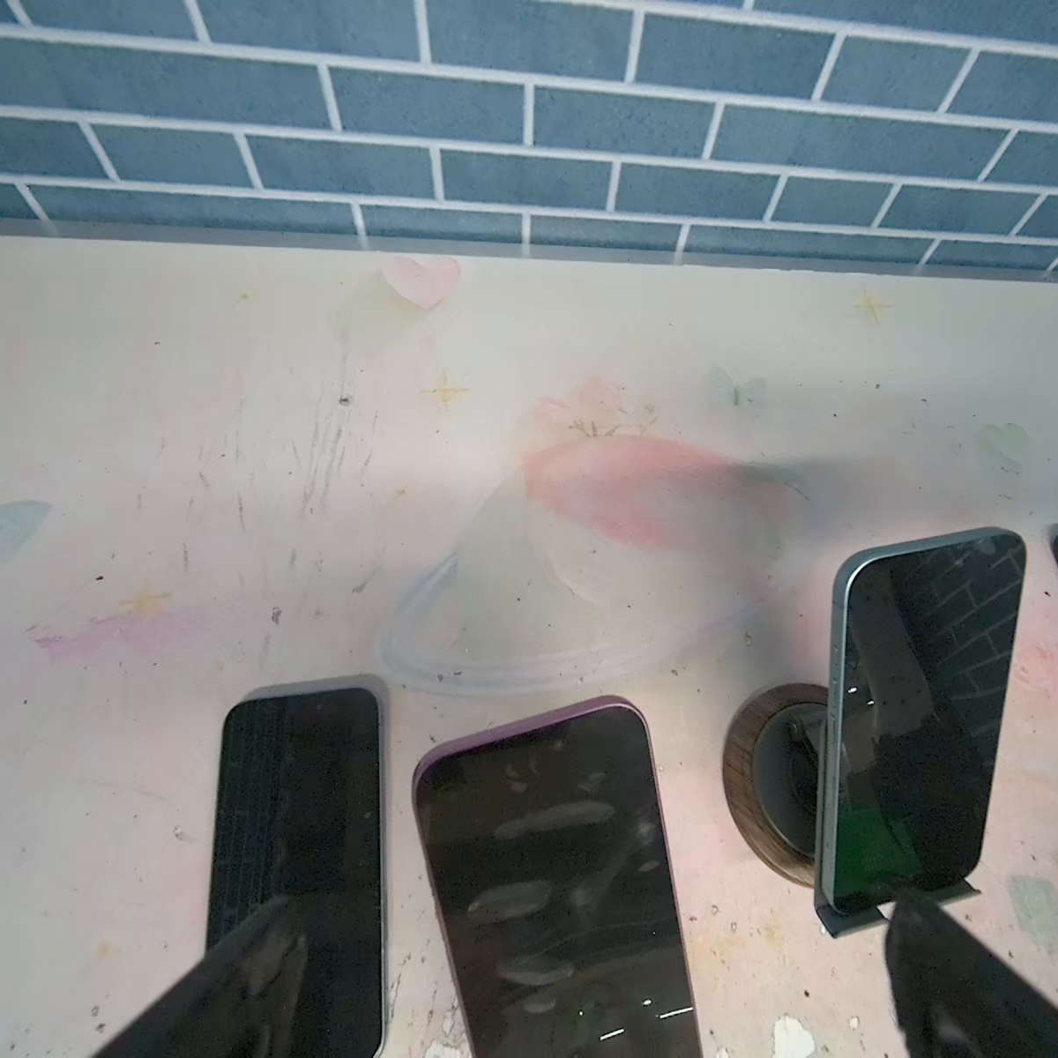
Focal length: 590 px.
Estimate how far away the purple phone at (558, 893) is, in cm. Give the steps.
Physical size ≈ 7.2 cm
Opposite edges: (437, 914), (671, 875)
Apparent size = √((671 - 437)² + (914 - 875)²) = 237 px
Depth = focal length · physical size / apparent size = 590 · 7.2 / 237 = 17.9 cm
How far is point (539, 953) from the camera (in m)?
0.18
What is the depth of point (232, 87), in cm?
36.9
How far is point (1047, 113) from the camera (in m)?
0.41
